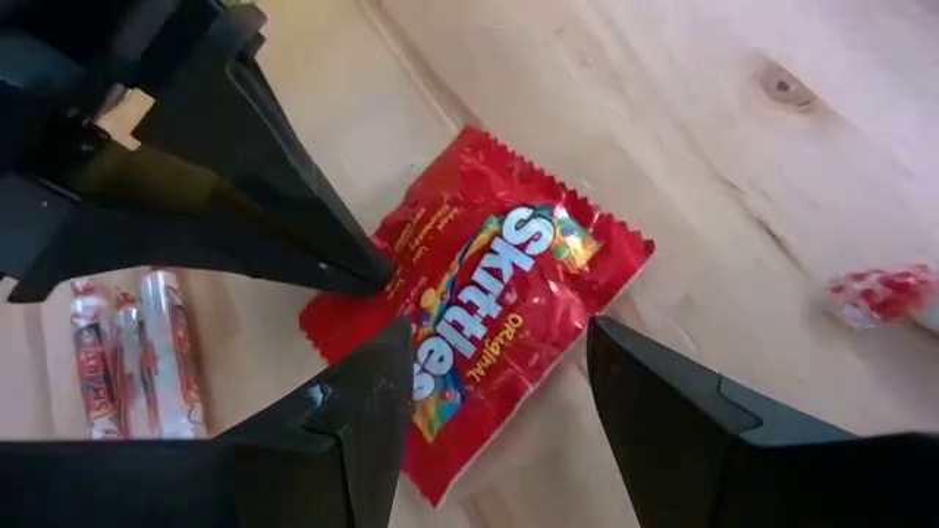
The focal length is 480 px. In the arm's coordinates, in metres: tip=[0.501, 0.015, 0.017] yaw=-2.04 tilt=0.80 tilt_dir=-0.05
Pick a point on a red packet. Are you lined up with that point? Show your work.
Red packet: pixel (477, 307)
Spot straight below the gripper: (532, 354)
Error right in the picture ≈ -0.015 m
Error up in the picture ≈ 0.014 m
Picture right, in the arm's axes = (cos(yaw), sin(yaw)) = (cos(-2.04), sin(-2.04)) = (-0.452, -0.892)
Picture up, in the arm's axes = (-sin(yaw), cos(yaw)) = (0.892, -0.452)
Move = error right * picture right + error up * picture up = -0.015 * (-0.452, -0.892) + 0.014 * (0.892, -0.452) = (0.019, 0.007) m
Target = tip + move = (0.501, 0.015) + (0.019, 0.007) = (0.520, 0.022) m
Length of the move = sqrt(0.019^2 + 0.007^2) = 0.02025 m
Lined up (within 0.02 m)? 0.02025 >= 0.02, so no
